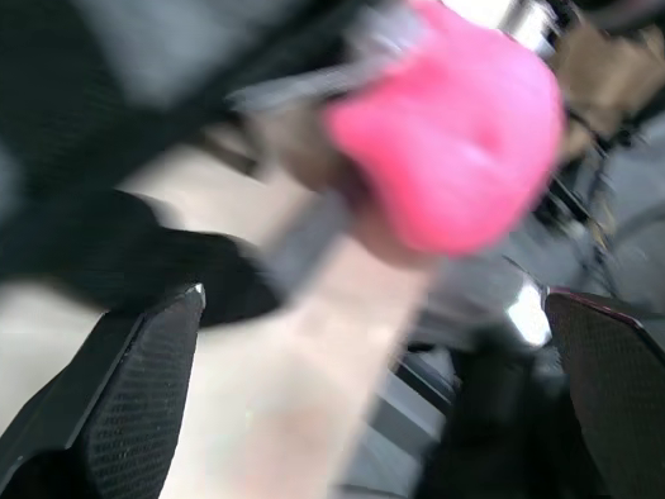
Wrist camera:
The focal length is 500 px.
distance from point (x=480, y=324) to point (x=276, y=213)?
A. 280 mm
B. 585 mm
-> A.
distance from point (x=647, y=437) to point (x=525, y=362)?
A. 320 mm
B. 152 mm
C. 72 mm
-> A.
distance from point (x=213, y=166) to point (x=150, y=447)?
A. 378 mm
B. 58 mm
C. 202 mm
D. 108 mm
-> D.
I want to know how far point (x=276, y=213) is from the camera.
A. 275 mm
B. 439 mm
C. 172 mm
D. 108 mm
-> C.
